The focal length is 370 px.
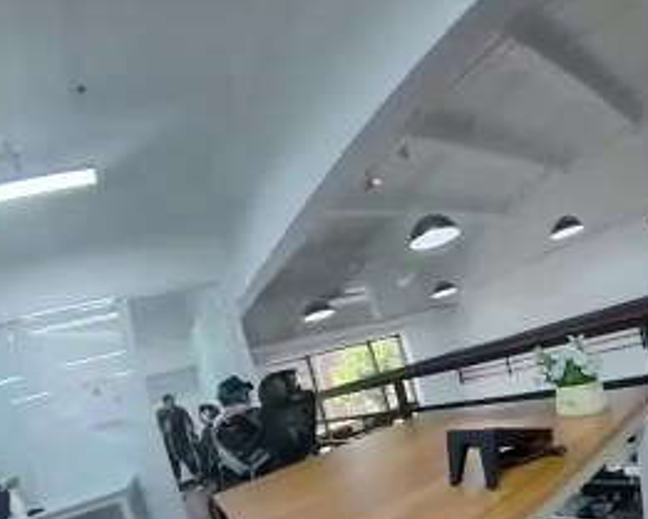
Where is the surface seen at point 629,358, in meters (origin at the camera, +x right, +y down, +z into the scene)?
(4.786, 1.232, 4.796)

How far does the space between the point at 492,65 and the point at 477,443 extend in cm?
412.1

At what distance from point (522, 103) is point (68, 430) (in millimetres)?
5971

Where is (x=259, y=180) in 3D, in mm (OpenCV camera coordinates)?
(-522, -660, 3193)

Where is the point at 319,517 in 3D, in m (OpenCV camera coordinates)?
(-0.012, 0.508, 0.630)

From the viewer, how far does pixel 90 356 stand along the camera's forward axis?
3.167m

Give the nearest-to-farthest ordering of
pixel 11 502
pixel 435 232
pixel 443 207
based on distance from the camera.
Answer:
pixel 11 502 → pixel 435 232 → pixel 443 207

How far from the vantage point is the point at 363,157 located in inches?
86.61

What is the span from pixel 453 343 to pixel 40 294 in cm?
739.6

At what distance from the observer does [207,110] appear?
3.410 metres

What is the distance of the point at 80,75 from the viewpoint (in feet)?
8.688

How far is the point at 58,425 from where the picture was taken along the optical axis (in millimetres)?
2762

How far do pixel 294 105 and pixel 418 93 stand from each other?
1006 millimetres

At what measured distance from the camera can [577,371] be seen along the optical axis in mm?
755

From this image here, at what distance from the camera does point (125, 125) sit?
321.3cm

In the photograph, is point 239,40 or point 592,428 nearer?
point 592,428

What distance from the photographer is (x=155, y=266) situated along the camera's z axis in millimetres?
3733

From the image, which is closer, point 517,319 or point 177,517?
point 177,517

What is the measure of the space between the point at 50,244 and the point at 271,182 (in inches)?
91.59

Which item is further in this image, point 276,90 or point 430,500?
point 276,90

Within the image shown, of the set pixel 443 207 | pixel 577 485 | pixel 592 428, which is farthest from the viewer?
pixel 443 207

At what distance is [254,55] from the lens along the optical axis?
2.889m

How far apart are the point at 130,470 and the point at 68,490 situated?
0.600m
